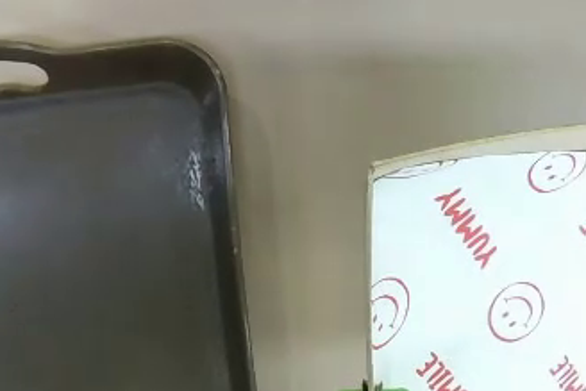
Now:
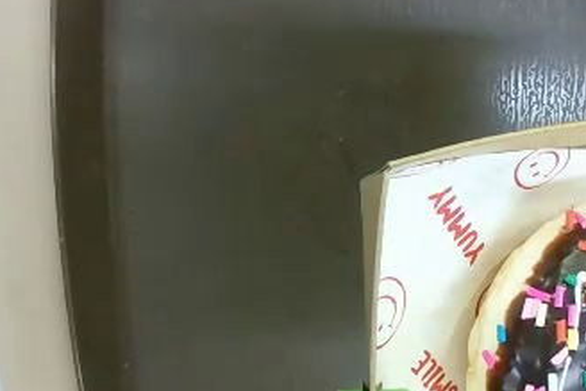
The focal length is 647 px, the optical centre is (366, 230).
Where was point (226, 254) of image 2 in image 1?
out of view
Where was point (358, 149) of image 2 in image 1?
[22, 299]
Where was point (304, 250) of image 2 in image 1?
[8, 380]
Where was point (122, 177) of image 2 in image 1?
out of view
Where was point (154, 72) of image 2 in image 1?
out of view
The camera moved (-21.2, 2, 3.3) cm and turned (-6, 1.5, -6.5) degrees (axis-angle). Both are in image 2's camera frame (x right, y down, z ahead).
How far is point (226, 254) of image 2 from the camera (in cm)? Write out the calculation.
Same point in image 1: out of view, so can't triangulate
Estimated depth ≈ 32.5 cm
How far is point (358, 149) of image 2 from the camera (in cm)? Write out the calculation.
Same point in image 1: (22, 299)
Lens distortion: too large to triangulate
Estimated depth ≈ 31.1 cm
